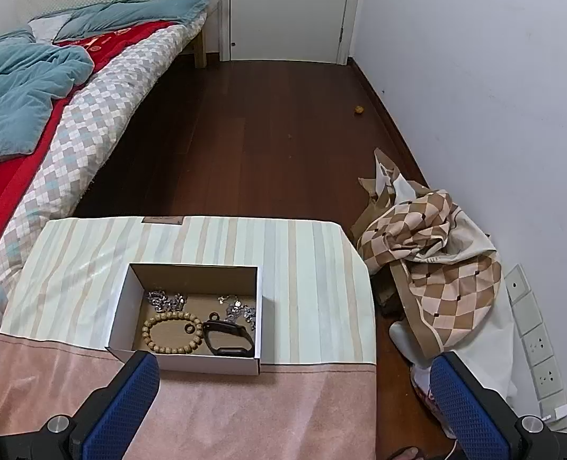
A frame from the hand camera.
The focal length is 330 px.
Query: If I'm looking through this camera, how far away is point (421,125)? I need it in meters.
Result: 1.221 m
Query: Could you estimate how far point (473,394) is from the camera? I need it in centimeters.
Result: 7.4 cm
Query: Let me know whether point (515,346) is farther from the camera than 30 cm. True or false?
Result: true
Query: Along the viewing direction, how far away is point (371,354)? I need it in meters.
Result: 0.397 m
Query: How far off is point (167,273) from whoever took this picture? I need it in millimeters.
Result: 397 mm
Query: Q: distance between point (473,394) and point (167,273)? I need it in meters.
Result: 0.382 m
